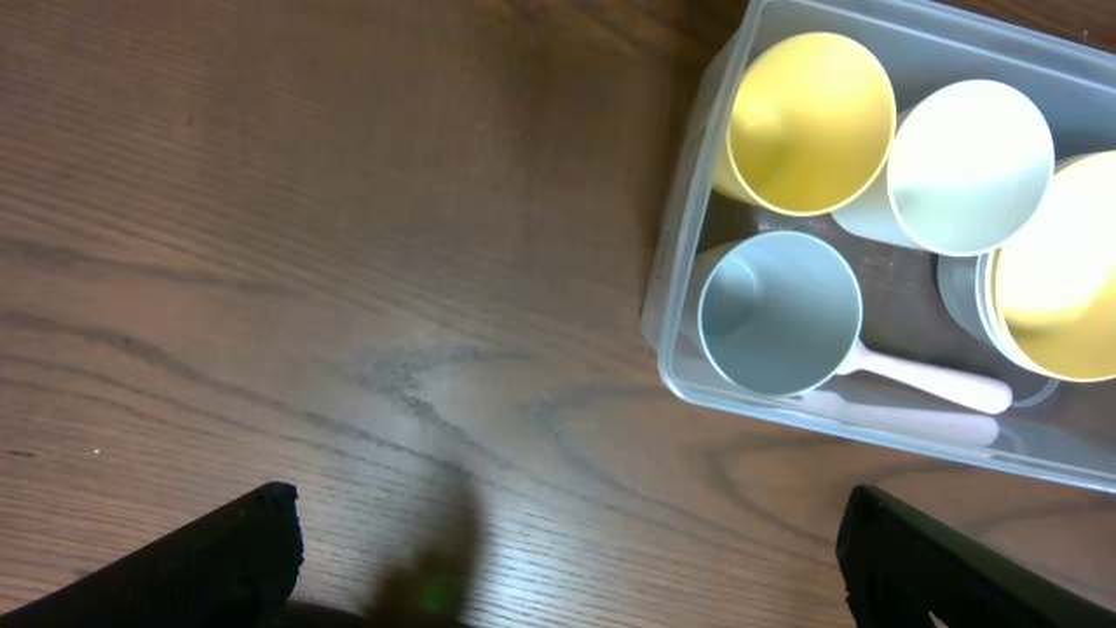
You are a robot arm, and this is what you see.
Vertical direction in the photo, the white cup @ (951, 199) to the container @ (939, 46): up.
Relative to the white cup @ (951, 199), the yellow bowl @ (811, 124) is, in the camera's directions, 6 cm to the left, 4 cm up and 2 cm forward.
